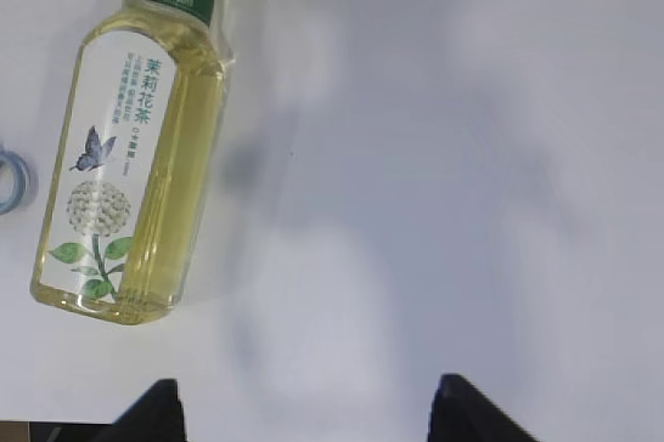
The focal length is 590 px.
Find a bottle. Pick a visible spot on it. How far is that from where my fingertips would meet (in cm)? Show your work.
Where the fingertips would meet: at (302, 393), depth ≈ 12.1 cm
Bottle: at (138, 170), depth ≈ 26.3 cm
Forward = object depth − fingertip depth = 26.3 − 12.1 = 14.2 cm
Right of the fingertips ≈ -7.4 cm
Down from the fingertips ≈ -6.9 cm
Total distance = √(forward² + right² + down²) = √(14.2² + (-7.4)² + (-6.9)²) = 17.4 cm
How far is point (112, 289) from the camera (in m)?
0.266
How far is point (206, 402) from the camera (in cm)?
32.8
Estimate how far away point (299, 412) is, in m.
0.323
